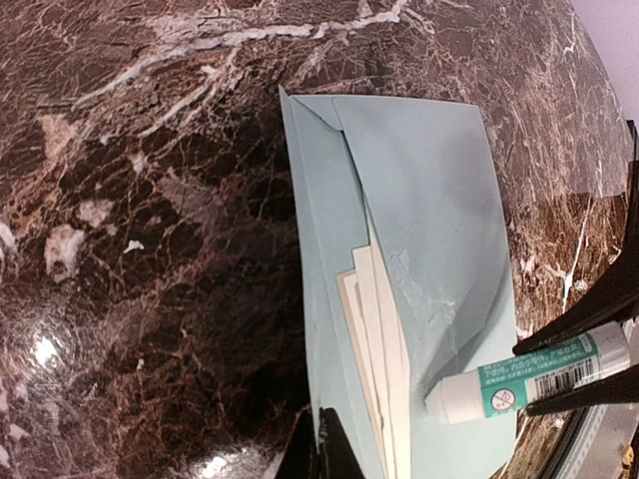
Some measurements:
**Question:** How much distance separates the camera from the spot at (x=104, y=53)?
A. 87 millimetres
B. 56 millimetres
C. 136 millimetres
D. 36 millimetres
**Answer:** A.

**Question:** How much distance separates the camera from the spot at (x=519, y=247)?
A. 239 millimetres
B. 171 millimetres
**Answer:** B.

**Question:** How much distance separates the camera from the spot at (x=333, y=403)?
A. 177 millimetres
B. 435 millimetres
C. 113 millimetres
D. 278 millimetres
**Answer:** C.

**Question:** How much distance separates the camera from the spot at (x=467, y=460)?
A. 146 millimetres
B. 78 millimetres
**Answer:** A.

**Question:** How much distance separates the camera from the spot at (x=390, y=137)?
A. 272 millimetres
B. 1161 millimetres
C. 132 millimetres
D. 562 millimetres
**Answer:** C.

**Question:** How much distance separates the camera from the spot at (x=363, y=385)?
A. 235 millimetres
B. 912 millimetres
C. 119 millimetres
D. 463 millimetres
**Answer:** C.

